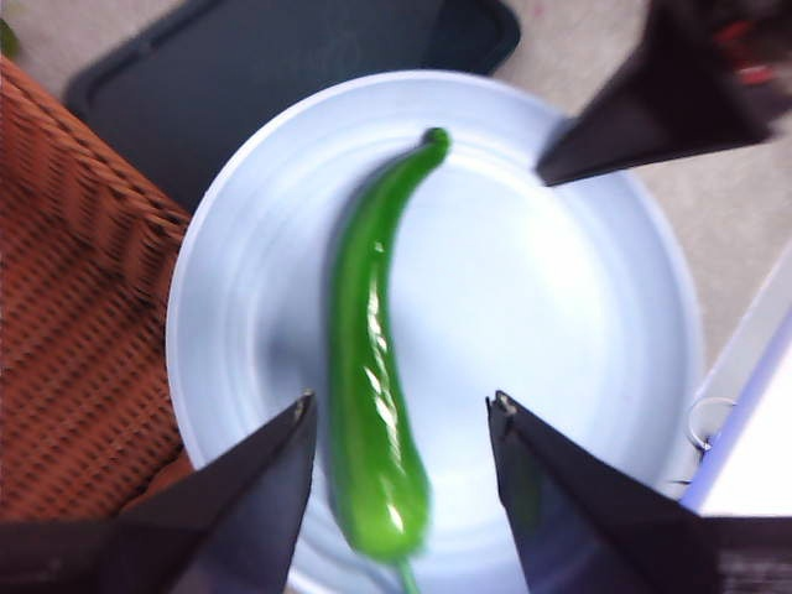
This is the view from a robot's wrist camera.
nearer to end effector the glossy green pepper at pixel (380, 483) vs the dark tray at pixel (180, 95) ... the glossy green pepper
the brown wicker basket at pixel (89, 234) distance (gripper tips) ... 23.2 cm
